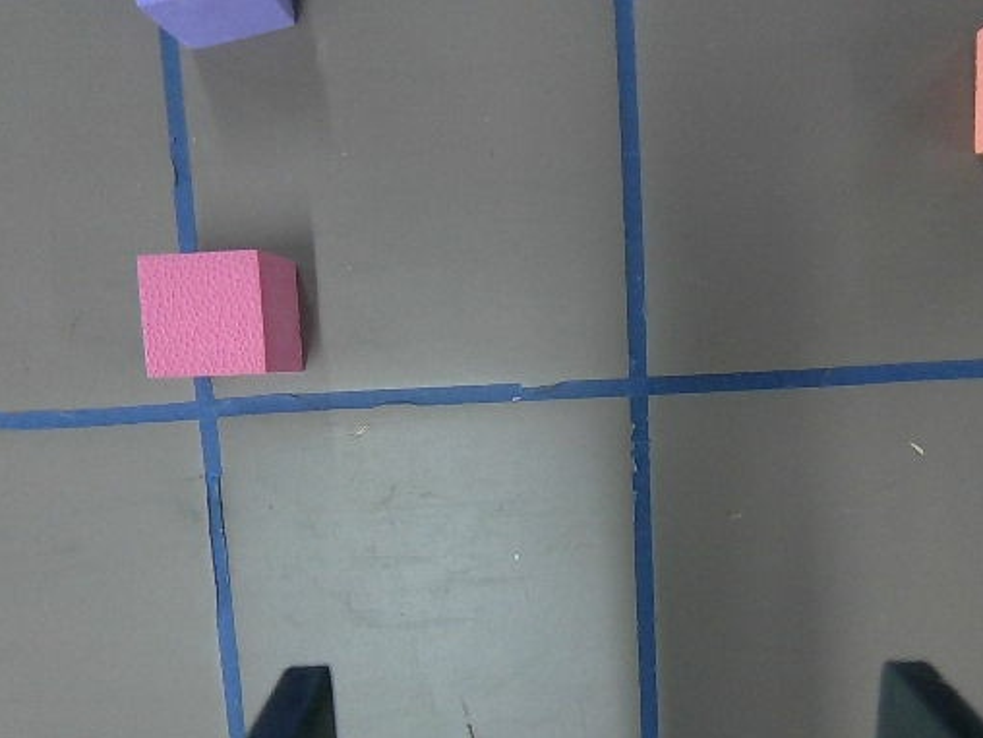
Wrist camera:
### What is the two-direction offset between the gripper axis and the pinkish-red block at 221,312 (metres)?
You'd move 0.173 metres left and 0.050 metres up.

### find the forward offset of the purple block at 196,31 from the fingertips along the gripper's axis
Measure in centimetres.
The purple block at 196,31 is 34.3 centimetres ahead.

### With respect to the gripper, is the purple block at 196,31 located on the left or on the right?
Left, judging by the image.

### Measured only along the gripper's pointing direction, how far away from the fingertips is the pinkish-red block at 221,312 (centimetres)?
About 29.4 centimetres along the axis.

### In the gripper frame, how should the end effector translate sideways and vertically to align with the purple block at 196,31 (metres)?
Go 0.195 metres left and 0.190 metres up.

